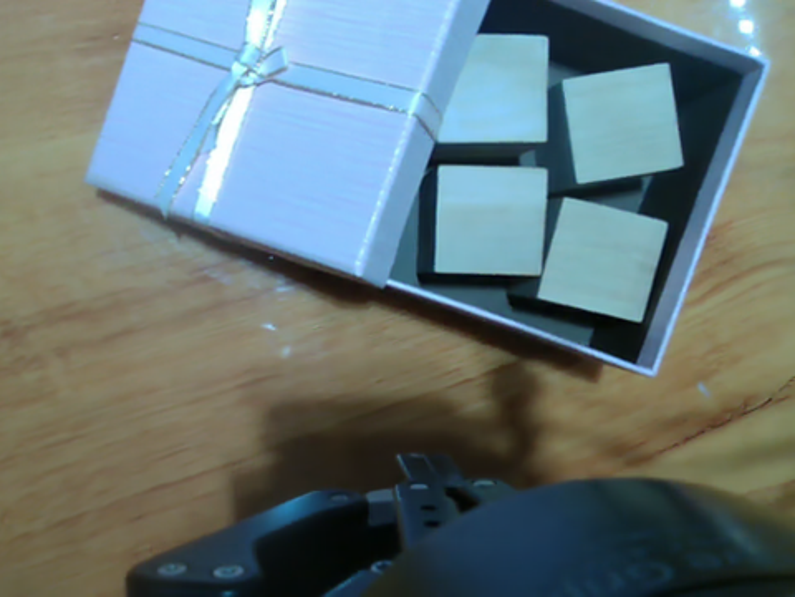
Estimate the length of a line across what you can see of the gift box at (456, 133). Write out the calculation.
Actual size ≈ 27.1 cm
Opposite edges: (136, 28), (712, 217)
Size in the image = √((712 − 136)² + (217 − 28)²) = 606 px
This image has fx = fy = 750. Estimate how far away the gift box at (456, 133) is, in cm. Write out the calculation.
Distance = focal length × actual size / size in the image = 750 × 27.1 / 606 = 33.5 cm
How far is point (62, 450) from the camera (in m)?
0.392
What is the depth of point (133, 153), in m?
0.344
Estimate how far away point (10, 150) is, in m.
0.384
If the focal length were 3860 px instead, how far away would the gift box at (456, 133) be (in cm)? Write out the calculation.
Distance = focal length × actual size / size in the image = 3860 × 27.1 / 606 = 172.6 cm
